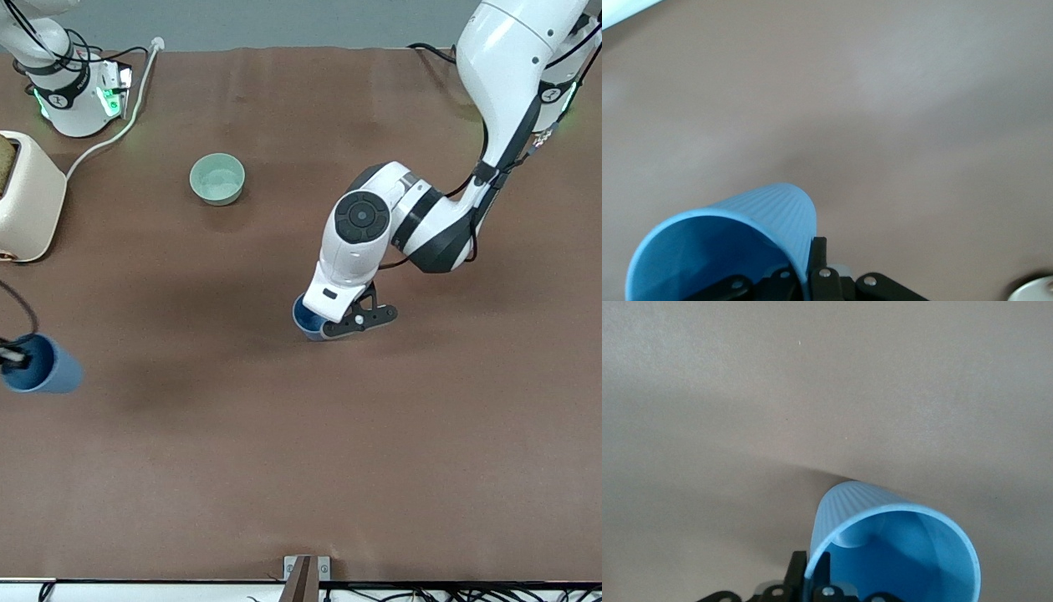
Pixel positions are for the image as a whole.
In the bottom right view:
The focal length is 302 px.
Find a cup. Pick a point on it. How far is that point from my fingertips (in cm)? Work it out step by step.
Where the fingertips would meet: at (810, 581), depth ≈ 16.4 cm
Cup: at (905, 566), depth ≈ 18.9 cm
Forward = object depth − fingertip depth = 18.9 − 16.4 = 2.5 cm
Right of the fingertips ≈ 5.8 cm
Down from the fingertips ≈ 0.0 cm
Straight-line distance = √(forward² + right² + down²) = √(2.5² + 5.8² + 0.0²) = 6.3 cm
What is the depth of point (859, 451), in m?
0.22
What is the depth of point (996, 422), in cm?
22.3
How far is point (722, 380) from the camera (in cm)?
20.7
